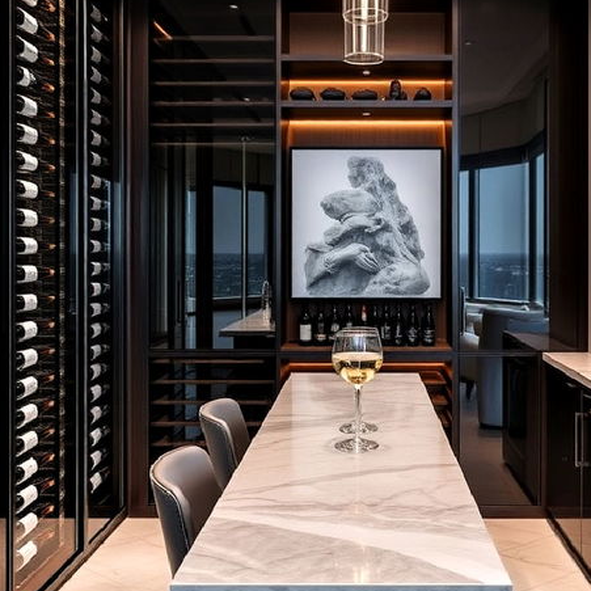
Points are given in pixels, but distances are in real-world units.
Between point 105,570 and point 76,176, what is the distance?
172 cm

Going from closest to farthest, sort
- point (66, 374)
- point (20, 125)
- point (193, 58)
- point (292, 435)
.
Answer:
point (292, 435) < point (20, 125) < point (66, 374) < point (193, 58)

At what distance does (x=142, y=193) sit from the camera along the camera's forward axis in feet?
13.9

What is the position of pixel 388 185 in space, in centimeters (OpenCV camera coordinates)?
(50, -59, 424)

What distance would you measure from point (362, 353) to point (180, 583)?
798mm

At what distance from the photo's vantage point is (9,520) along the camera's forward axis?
2.91 m

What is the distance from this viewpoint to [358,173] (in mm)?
4265

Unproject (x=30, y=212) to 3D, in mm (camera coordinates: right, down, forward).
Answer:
(-983, -311, 3052)

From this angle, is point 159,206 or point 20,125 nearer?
point 20,125

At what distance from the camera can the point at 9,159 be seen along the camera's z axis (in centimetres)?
283

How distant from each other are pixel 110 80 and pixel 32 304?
1520 millimetres

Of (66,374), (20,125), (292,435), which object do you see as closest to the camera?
(292,435)

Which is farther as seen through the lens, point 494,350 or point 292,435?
point 494,350

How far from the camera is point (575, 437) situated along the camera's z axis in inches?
132

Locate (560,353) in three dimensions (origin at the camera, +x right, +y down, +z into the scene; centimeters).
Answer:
(132, 29, 388)

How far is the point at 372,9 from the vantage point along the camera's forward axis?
240 centimetres

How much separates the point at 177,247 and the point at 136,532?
1448mm

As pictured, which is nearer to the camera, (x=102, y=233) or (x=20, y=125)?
(x=20, y=125)

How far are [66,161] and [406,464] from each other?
235 cm

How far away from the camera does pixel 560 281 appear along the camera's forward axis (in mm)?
4030

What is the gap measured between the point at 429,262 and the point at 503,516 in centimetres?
137

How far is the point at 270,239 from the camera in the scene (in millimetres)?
4198

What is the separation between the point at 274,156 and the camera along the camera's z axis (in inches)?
163
